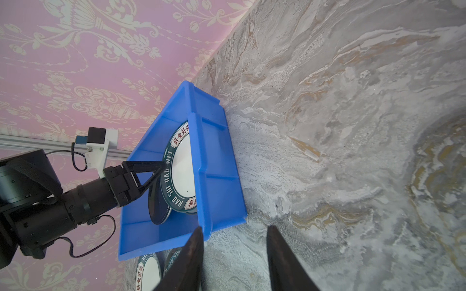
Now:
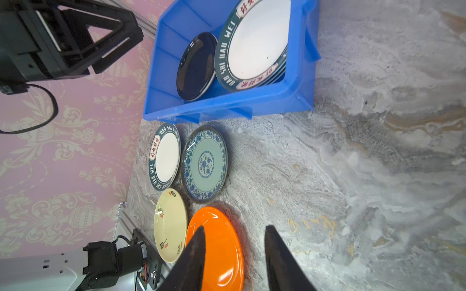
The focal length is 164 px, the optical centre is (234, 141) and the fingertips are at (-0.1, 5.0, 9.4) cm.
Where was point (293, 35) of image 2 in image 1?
[197, 191]
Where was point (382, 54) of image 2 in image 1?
[273, 167]
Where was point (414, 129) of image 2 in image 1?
[310, 225]
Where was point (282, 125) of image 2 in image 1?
[232, 234]
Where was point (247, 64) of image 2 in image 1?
[190, 184]
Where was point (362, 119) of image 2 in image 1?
[279, 221]
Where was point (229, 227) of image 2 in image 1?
out of view
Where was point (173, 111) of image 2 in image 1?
[139, 253]
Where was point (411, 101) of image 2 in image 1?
[300, 202]
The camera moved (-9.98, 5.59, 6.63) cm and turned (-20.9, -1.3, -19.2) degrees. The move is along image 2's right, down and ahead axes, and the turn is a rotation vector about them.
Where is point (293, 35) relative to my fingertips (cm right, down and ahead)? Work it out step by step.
Same point in image 1: (197, 191)
Lens distortion: small
With the camera's turn undone = (197, 191) rotated by (20.9, 1.3, 19.2) degrees = (198, 117)
Shift in x = 198 − 293 = -95 px
Pixels from centre = 198 − 234 = -36 px
Depth = (focal length × move right − pixels from centre × move ahead) / shift = (164 × (-9.98) − (-36) × 6.63) / (-95) = (-1636.72 − (-238.68)) / (-95) = -1398.04 / (-95) = 14.7 cm
Right of the camera ≈ 5.3 cm
Down from the camera ≈ -9.0 cm
From the fingertips = (right, down, depth) − fingertips = (5.3, -9.0, 14.7) − (-0.1, 5.0, 9.4) = (5.4, -14.0, 5.3) cm
Would closing now pinch that exact spot? no
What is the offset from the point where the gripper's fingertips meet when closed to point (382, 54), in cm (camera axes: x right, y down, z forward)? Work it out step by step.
Same point in image 1: (273, 167)
Lens distortion: small
With the camera's turn undone = (273, 167) rotated by (20.9, 1.3, 19.2) degrees = (276, 120)
Shift in x = 276 − 382 = -106 px
Pixels from centre = 276 − 234 = 42 px
Depth = (focal length × move right − pixels from centre × move ahead) / shift = (164 × (-9.98) − 42 × 6.63) / (-106) = (-1636.72 − 278.46) / (-106) = -1915.18 / (-106) = 18.1 cm
Right of the camera ≈ 16.4 cm
Down from the camera ≈ -9.0 cm
From the fingertips = (right, down, depth) − fingertips = (16.4, -9.0, 18.1) − (-0.1, 5.0, 9.4) = (16.5, -14.0, 8.7) cm
Would closing now pinch that exact spot? no
